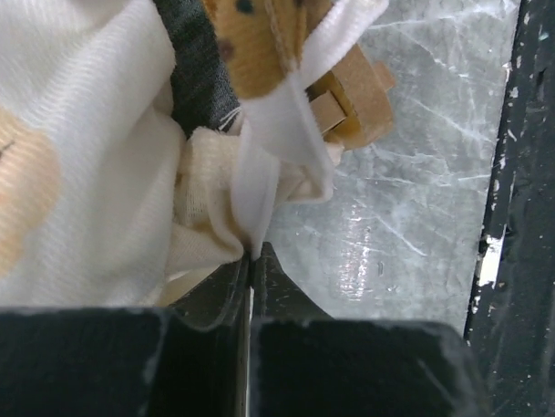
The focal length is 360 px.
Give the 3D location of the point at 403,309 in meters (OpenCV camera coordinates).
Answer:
(0.074, 0.060, 0.212)

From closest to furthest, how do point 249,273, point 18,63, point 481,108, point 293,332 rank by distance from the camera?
point 293,332 < point 18,63 < point 249,273 < point 481,108

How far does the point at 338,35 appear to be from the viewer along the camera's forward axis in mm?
85

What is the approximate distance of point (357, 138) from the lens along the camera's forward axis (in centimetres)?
10.3

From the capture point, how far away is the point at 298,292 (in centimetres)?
9.2

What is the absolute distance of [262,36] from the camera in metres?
0.060

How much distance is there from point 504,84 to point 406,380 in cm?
21.7

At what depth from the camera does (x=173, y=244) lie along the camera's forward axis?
97 mm

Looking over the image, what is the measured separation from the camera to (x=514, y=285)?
0.209 meters

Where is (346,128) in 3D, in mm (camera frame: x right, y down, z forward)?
(20, -23, 103)

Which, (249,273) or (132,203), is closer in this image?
(132,203)

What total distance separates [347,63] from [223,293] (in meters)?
0.066

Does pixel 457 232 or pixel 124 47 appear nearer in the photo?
pixel 124 47

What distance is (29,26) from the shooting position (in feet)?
0.229

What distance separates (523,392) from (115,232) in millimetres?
253

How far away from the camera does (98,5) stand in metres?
0.080

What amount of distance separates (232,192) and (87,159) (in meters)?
0.041

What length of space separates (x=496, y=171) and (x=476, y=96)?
0.142 ft

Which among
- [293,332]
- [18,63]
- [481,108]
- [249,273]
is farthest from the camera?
[481,108]

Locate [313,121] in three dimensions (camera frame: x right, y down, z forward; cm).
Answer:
(0.8, -1.9, 7.9)

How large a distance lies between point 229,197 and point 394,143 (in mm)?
129

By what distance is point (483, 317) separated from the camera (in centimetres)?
21.1

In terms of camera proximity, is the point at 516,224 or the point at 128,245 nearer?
the point at 128,245
